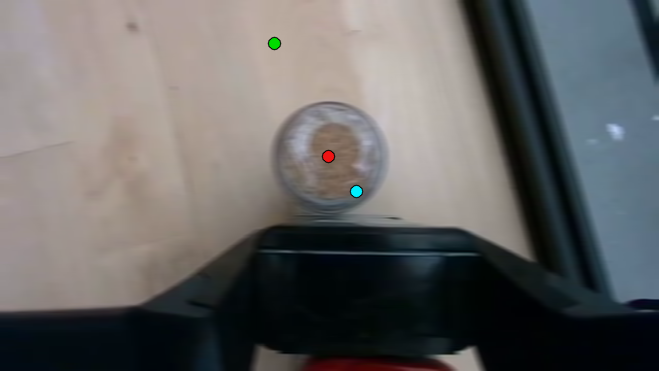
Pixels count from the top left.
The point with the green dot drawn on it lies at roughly seventeen centimetres from the camera.
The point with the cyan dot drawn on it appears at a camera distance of eleven centimetres.
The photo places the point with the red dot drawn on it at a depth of eleven centimetres.
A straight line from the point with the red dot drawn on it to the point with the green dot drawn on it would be nine centimetres long.
